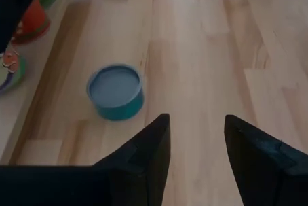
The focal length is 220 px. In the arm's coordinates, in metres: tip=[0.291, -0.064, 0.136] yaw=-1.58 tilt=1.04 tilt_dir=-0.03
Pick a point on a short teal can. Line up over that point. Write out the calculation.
Short teal can: pixel (115, 92)
Going straight down, the gripper lands at: (185, 197)
Gap right in the image ≈ -0.082 m
Gap up in the image ≈ 0.104 m
Image right, in the arm's axes = (cos(yaw), sin(yaw)) = (cos(-1.58), sin(-1.58)) = (-0.009, -1.000)
Image up, in the arm's axes = (-sin(yaw), cos(yaw)) = (1.000, -0.009)
Move = gap right × image right + gap up × image up = -0.082 × (-0.009, -1.000) + 0.104 × (1.000, -0.009) = (0.105, 0.081) m
New position = tip + move = (0.291, -0.064) + (0.105, 0.081) = (0.396, 0.017) m
Distance to move = √(0.105² + 0.081²) = 0.133 m
Lined up already (within 0.02 m)? 0.133 ≥ 0.02, so no
